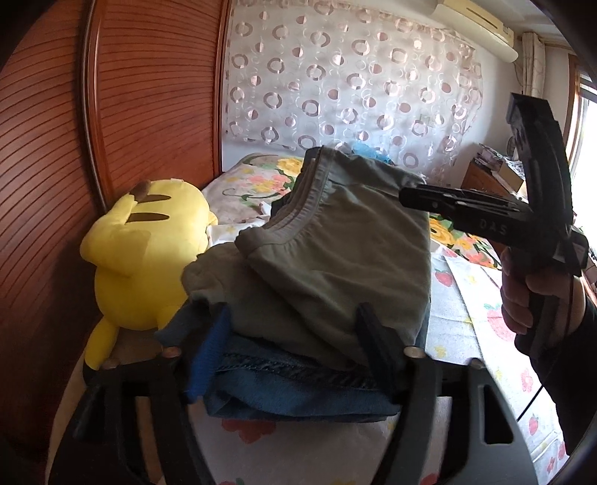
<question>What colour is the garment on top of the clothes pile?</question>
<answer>The garment on top is greyish olive green.</answer>
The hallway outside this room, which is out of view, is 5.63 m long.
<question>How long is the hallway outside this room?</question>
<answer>The hallway is 5.63 m long.</answer>
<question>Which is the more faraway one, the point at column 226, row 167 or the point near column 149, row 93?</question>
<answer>point at column 226, row 167</answer>
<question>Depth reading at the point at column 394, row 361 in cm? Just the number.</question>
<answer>6.9</answer>
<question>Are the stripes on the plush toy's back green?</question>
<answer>No, the stripes on its back are brown.</answer>
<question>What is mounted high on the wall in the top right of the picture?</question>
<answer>It is an air conditioner.</answer>
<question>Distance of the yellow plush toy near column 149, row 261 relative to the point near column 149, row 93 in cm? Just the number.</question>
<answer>48.9</answer>
